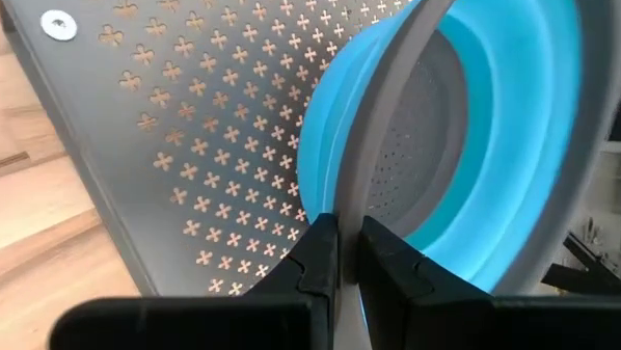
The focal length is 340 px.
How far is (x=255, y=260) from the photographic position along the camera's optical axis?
0.172 metres

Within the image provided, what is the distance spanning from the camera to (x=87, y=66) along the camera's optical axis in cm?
11.6

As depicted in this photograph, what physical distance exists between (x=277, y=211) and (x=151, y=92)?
0.269ft

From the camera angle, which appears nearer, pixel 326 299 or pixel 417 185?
pixel 326 299

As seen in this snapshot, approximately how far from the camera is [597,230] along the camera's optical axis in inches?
192.31

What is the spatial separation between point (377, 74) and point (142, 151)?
94mm

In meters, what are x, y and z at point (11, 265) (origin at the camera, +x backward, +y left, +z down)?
(-0.231, 0.204, 0.062)

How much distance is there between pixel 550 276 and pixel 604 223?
6028mm

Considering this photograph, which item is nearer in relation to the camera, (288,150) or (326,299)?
(326,299)

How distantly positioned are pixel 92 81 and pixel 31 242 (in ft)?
0.610

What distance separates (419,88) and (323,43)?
58mm

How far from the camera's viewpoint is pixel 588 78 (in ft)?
0.605

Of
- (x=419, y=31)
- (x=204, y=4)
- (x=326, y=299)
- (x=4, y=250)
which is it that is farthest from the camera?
(x=4, y=250)

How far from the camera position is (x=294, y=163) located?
180 millimetres

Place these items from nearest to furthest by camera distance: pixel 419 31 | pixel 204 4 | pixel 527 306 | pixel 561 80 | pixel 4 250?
pixel 527 306, pixel 419 31, pixel 204 4, pixel 561 80, pixel 4 250

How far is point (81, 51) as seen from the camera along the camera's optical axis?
0.375ft

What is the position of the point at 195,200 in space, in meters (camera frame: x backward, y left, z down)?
(-0.148, 0.050, 0.011)

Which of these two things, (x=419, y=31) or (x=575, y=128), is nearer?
(x=419, y=31)

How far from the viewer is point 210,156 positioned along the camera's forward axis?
149 millimetres

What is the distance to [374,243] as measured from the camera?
0.269 feet

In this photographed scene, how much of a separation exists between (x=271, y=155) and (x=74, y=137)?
0.082 m

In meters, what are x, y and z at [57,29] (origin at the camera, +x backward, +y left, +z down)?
(-0.109, 0.082, -0.047)

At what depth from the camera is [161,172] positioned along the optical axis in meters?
0.137
